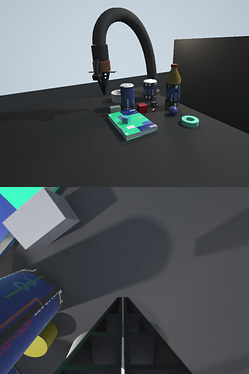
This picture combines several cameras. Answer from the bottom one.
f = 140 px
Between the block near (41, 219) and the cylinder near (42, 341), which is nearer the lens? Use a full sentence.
Depth-wise, of the cylinder near (42, 341) and the block near (41, 219), the nearer is the block.

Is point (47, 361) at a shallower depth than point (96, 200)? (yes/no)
no

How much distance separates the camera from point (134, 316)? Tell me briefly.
The camera's distance to point (134, 316) comes out to 74 mm.

